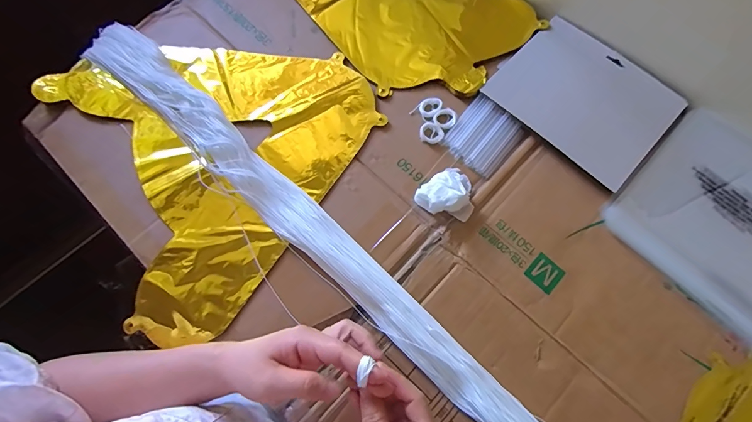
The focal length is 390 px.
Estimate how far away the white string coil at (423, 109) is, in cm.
47.9
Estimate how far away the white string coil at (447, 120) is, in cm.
47.3
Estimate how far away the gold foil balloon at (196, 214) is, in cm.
45.8
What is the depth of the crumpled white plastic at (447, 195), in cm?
43.3
